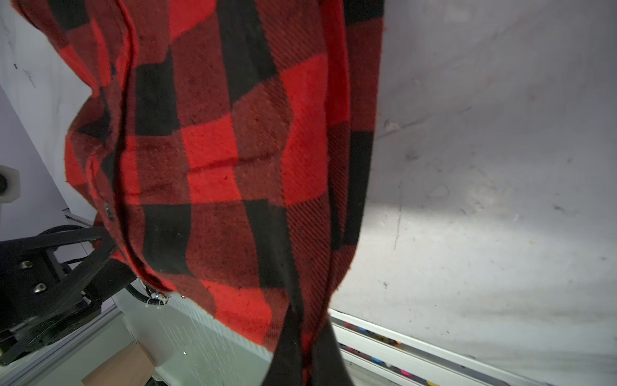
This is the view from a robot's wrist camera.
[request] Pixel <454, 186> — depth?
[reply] Its depth is about 110 mm.
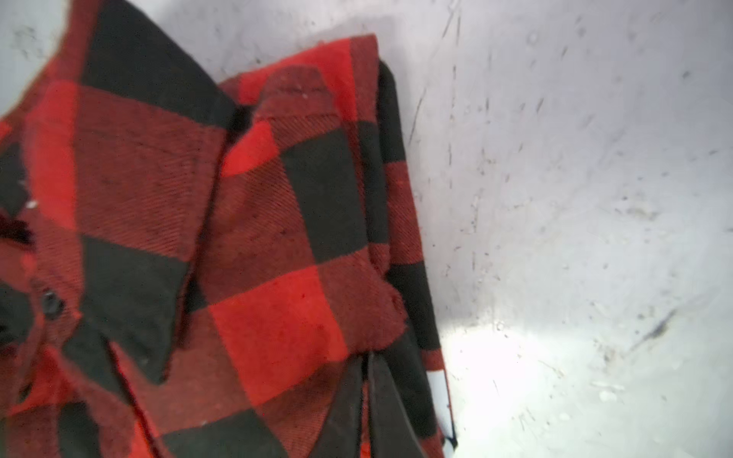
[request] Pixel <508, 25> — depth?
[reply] Its depth is about 90 mm.
